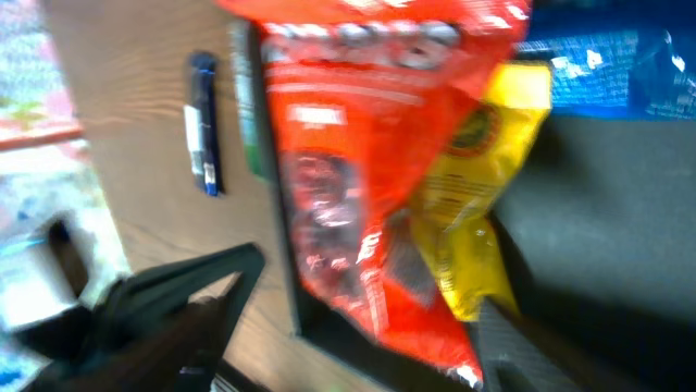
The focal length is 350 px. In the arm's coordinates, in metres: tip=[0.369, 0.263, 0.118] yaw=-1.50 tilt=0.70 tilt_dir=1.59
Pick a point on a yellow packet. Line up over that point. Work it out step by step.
Yellow packet: at (480, 162)
Going straight down, the gripper lands at: (472, 216)
Gap right in the image ≈ 0.001 m
Gap up in the image ≈ 0.024 m
Image right, in the arm's axes = (cos(yaw), sin(yaw)) = (cos(-1.50), sin(-1.50)) = (0.071, -0.997)
Image up, in the arm's axes = (-sin(yaw), cos(yaw)) = (0.997, 0.071)
Move = gap right * image right + gap up * image up = 0.001 * (0.071, -0.997) + 0.024 * (0.997, 0.071) = (0.024, 0.001) m
Goal = tip + move = (0.369, 0.263) + (0.024, 0.001) = (0.393, 0.264) m
Length of the move = sqrt(0.024^2 + 0.001^2) = 0.024 m
Lined up before the move (within 0.02 m)? 0.024 >= 0.02, so no
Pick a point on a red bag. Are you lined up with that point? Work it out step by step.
Red bag: at (381, 64)
Going straight down, the gripper lands at: (472, 216)
Gap right in the image ≈ -0.027 m
Gap up in the image ≈ 0.062 m
Image right, in the arm's axes = (cos(yaw), sin(yaw)) = (cos(-1.50), sin(-1.50)) = (0.071, -0.997)
Image up, in the arm's axes = (-sin(yaw), cos(yaw)) = (0.997, 0.071)
Move = gap right * image right + gap up * image up = -0.027 * (0.071, -0.997) + 0.062 * (0.997, 0.071) = (0.060, 0.031) m
Goal = tip + move = (0.369, 0.263) + (0.060, 0.031) = (0.429, 0.294) m
Length of the move = sqrt(0.060^2 + 0.031^2) = 0.068 m
Lined up (within 0.02 m)? 0.068 >= 0.02, so no
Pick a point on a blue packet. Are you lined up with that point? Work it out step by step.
Blue packet: at (620, 49)
Going straight down, the gripper lands at: (472, 216)
Gap right in the image ≈ 0.037 m
Gap up in the image ≈ 0.068 m
Image right, in the arm's axes = (cos(yaw), sin(yaw)) = (cos(-1.50), sin(-1.50)) = (0.071, -0.997)
Image up, in the arm's axes = (-sin(yaw), cos(yaw)) = (0.997, 0.071)
Move = gap right * image right + gap up * image up = 0.037 * (0.071, -0.997) + 0.068 * (0.997, 0.071) = (0.070, -0.032) m
Goal = tip + move = (0.369, 0.263) + (0.070, -0.032) = (0.439, 0.231) m
Length of the move = sqrt(0.070^2 + (-0.032)^2) = 0.077 m
Lined up (within 0.02 m)? 0.077 >= 0.02, so no
